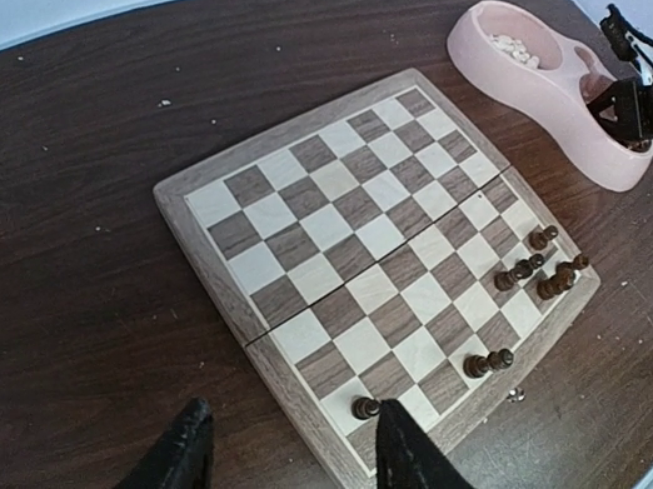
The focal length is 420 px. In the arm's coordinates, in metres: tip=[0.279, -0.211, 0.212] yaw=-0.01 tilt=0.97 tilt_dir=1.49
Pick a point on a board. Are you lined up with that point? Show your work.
Board: at (348, 238)
Spot straight below the gripper: (266, 425)
Offset right in the picture ≈ 0.056 m
Offset up in the picture ≈ 0.135 m
Picture right, in the arm's axes = (cos(yaw), sin(yaw)) = (cos(-0.01), sin(-0.01)) = (1.000, -0.010)
Picture up, in the arm's axes = (-sin(yaw), cos(yaw)) = (0.010, 1.000)
Move = offset right · picture right + offset up · picture up = 0.056 · (1.000, -0.010) + 0.135 · (0.010, 1.000) = (0.057, 0.134) m
Goal = tip + move = (0.279, -0.211) + (0.057, 0.134) = (0.336, -0.077) m
Length of the move = √(0.057² + 0.134²) = 0.146 m
Lined up (within 0.02 m)? 0.146 ≥ 0.02, so no
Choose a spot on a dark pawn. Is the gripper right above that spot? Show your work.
Dark pawn: at (539, 238)
Spot straight below the gripper: (266, 425)
Offset right in the picture ≈ 0.225 m
Offset up in the picture ≈ 0.134 m
Picture right, in the arm's axes = (cos(yaw), sin(yaw)) = (cos(-0.01), sin(-0.01)) = (1.000, -0.010)
Picture up, in the arm's axes = (-sin(yaw), cos(yaw)) = (0.010, 1.000)
Move = offset right · picture right + offset up · picture up = 0.225 · (1.000, -0.010) + 0.134 · (0.010, 1.000) = (0.226, 0.132) m
Goal = tip + move = (0.279, -0.211) + (0.226, 0.132) = (0.505, -0.079) m
Length of the move = √(0.226² + 0.132²) = 0.262 m
Lined up (within 0.02 m)? 0.262 ≥ 0.02, so no
